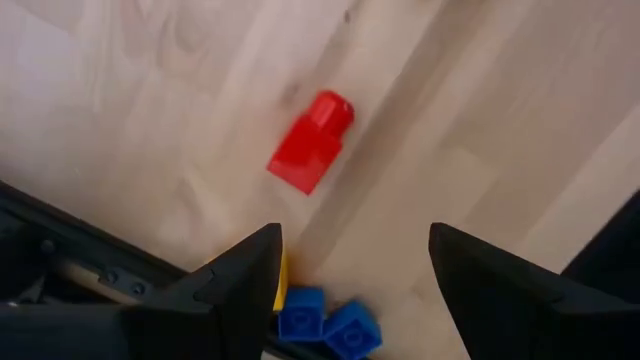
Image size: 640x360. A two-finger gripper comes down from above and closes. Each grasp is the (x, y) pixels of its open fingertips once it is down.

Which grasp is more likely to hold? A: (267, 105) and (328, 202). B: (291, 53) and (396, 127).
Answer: A

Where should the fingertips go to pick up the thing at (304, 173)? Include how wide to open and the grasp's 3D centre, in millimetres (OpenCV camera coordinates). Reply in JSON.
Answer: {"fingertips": [[281, 111], [349, 159]], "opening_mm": 53, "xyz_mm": [-4, -30, 206]}

